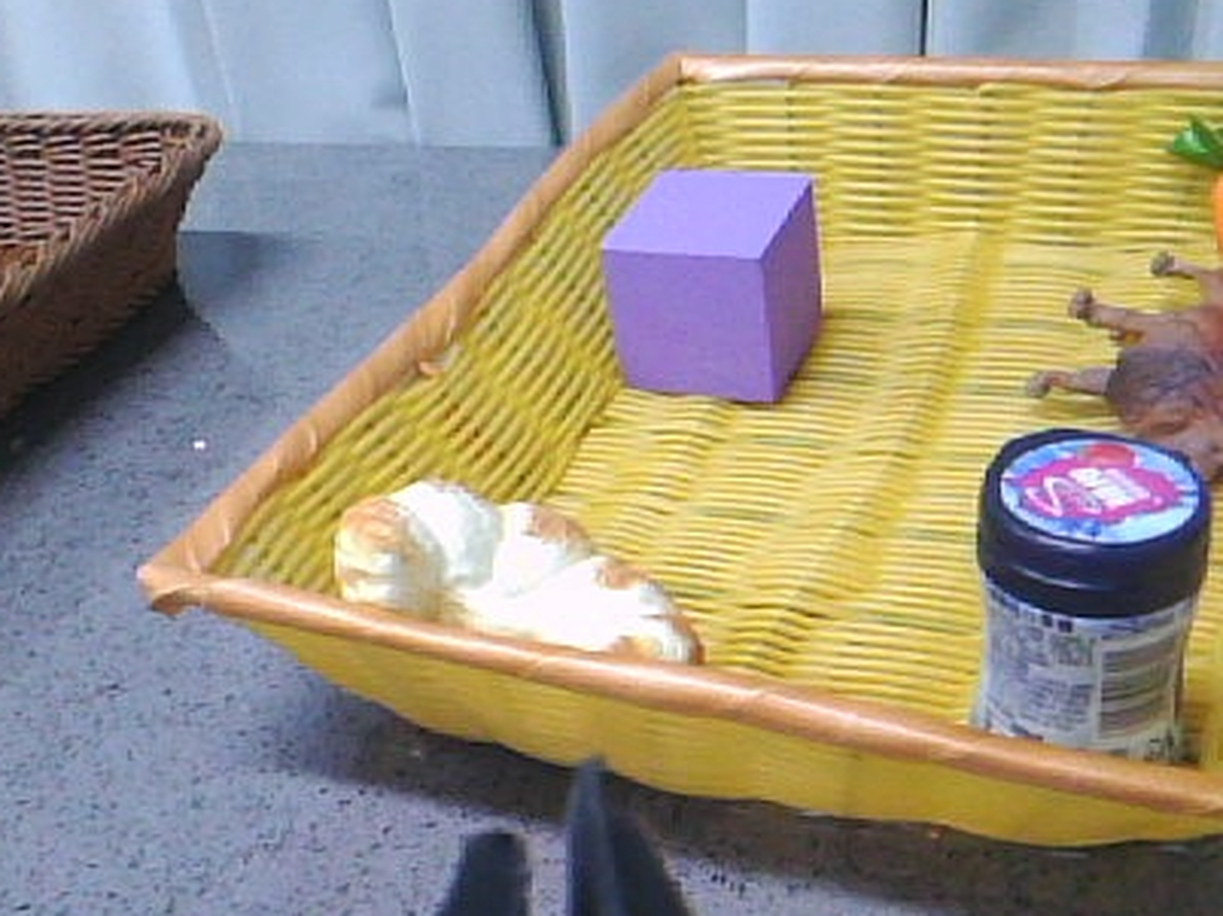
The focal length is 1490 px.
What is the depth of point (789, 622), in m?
0.43
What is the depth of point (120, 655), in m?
0.46
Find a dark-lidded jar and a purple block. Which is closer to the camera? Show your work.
Dark-lidded jar: pixel (1093, 537), depth ~ 31.6 cm
Purple block: pixel (713, 254), depth ~ 50.2 cm
Comparison: 31.6 < 50.2
Answer: dark-lidded jar
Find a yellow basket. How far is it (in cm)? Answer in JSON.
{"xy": [984, 187], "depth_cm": 61.0}
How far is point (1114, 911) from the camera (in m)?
0.34
